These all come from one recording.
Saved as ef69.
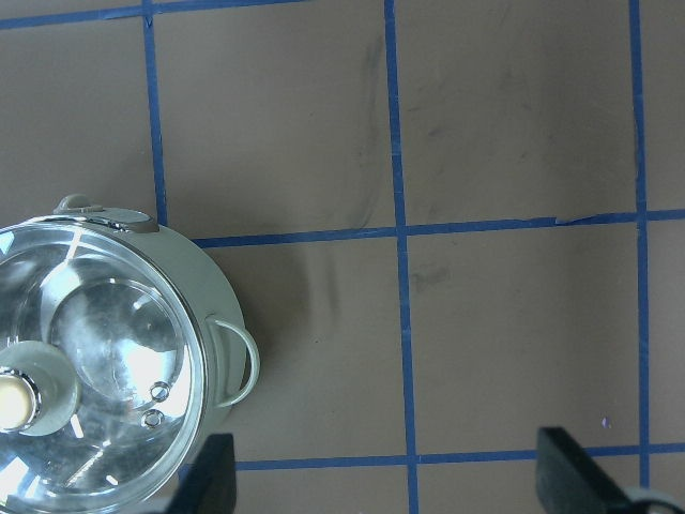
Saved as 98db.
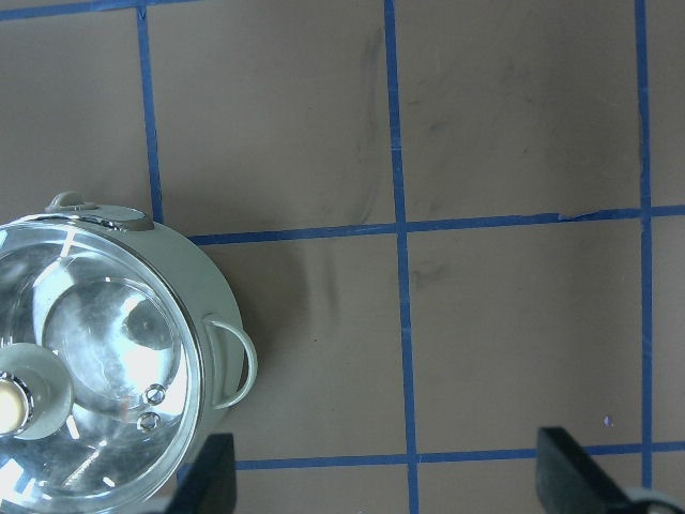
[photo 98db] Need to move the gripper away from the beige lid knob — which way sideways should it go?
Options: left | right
right

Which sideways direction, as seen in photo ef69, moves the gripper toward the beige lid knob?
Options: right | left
left

